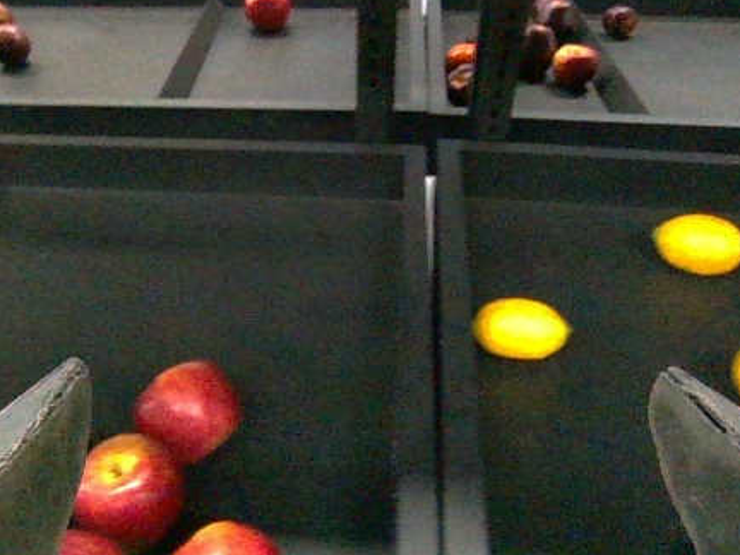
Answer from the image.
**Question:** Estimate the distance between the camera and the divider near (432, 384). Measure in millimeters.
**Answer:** 562 millimeters.

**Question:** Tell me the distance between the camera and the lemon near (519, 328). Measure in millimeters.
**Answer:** 651 millimeters.

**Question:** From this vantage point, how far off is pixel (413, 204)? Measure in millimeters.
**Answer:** 784 millimeters.

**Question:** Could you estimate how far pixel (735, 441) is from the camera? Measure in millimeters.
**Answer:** 87 millimeters.

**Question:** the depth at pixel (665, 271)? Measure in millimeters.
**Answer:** 799 millimeters.

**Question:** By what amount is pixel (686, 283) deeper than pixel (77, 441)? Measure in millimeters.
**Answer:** 690 millimeters.

